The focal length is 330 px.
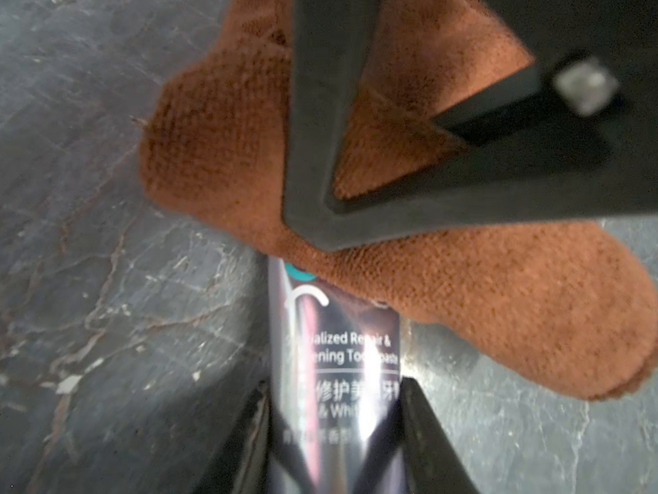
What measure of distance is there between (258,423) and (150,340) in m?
0.040

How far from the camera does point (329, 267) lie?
3.43 inches

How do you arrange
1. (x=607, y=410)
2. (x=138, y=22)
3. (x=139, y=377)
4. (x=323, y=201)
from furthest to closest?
(x=607, y=410)
(x=138, y=22)
(x=139, y=377)
(x=323, y=201)

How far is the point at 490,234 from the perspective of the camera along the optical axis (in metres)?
0.075

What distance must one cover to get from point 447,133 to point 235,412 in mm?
90

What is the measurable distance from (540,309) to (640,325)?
2.7cm

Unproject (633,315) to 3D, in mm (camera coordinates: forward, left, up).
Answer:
(83, -77, -16)

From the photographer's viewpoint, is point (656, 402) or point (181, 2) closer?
point (181, 2)

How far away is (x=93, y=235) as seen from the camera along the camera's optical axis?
98mm

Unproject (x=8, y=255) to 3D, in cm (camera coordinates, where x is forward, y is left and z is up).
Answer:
(9.1, 8.8, -0.2)

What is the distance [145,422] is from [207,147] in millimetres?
73

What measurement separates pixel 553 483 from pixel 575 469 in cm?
1.2

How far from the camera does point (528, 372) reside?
0.092 metres

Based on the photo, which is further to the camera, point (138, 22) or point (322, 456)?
point (138, 22)

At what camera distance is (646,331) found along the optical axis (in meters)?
0.084

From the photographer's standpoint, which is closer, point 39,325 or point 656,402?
point 39,325

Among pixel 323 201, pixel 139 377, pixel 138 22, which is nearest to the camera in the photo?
pixel 323 201

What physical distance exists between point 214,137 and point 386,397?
71 millimetres

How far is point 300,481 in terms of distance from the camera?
0.261 ft

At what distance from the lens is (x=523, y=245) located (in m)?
0.076

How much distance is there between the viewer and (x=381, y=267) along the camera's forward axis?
0.082m

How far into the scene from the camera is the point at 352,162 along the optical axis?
2.75 inches

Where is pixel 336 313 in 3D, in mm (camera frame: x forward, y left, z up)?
(86, -2, -16)
